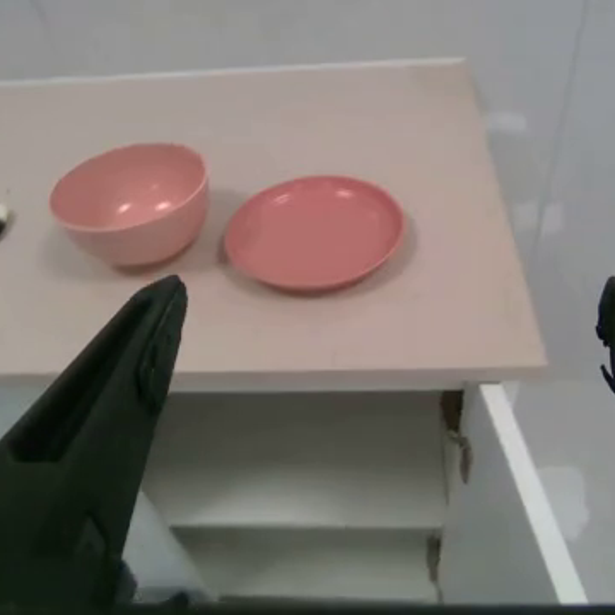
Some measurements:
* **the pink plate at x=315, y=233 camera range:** 55.3 centimeters
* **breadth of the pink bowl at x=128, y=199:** 14.9 centimeters
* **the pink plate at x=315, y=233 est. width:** 16.8 centimeters
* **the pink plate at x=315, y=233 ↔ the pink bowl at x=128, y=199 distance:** 19.7 centimeters
